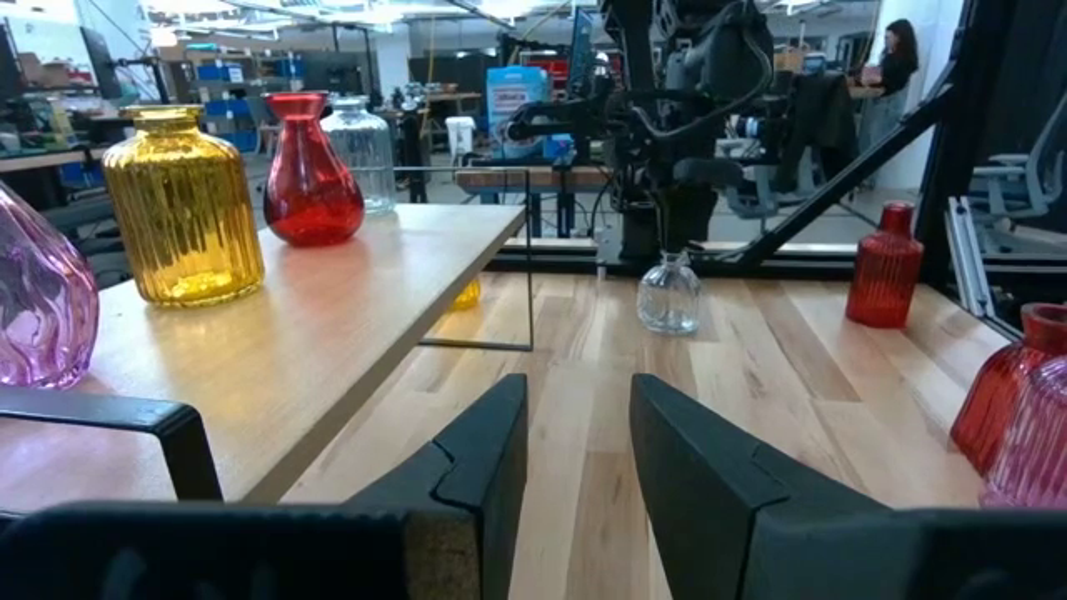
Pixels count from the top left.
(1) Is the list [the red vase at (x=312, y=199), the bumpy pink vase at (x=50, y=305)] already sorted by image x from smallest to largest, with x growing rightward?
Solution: no
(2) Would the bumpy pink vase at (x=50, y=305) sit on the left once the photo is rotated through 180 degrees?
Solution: no
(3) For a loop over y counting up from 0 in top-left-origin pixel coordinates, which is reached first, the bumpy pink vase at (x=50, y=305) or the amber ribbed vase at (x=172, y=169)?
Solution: the amber ribbed vase
